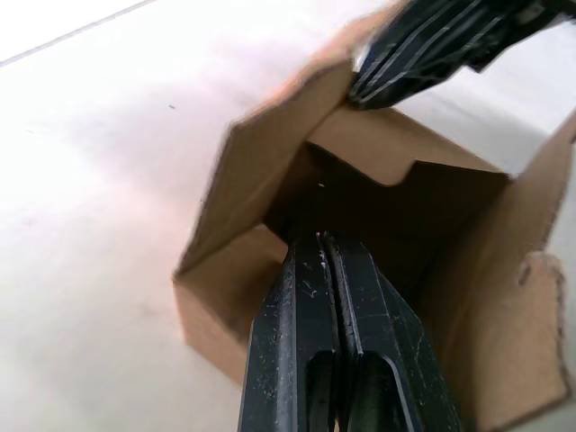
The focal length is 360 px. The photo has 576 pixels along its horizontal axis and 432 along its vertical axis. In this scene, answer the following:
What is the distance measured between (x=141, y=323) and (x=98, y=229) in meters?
0.047

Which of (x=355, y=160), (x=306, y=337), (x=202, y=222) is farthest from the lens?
(x=355, y=160)

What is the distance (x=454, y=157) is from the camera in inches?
5.03

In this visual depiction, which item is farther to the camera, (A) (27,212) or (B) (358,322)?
(A) (27,212)

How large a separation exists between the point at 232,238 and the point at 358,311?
2.01 inches

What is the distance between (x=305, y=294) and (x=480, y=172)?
0.091 meters

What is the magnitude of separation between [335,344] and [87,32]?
0.251 meters

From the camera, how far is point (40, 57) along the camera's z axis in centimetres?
19.9

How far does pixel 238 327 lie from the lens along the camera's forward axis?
0.299 feet

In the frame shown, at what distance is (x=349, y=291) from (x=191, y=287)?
1.84 inches

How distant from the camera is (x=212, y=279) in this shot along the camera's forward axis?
0.097 metres

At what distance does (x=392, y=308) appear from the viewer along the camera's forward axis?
6.4cm

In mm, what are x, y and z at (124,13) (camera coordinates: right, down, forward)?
(-113, -139, 242)

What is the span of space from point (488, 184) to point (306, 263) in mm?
88

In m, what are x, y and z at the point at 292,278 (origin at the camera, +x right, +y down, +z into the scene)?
(0.001, 0.013, 0.070)

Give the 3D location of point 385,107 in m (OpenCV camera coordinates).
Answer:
(0.037, -0.041, 0.137)

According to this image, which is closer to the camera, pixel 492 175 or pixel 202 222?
pixel 202 222

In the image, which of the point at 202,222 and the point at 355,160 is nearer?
the point at 202,222

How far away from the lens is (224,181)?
0.257ft

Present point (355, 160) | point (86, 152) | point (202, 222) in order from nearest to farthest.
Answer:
point (202, 222) → point (355, 160) → point (86, 152)

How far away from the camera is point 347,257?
74 millimetres

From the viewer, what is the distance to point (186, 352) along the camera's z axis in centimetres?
12.2

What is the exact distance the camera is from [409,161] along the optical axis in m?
0.122
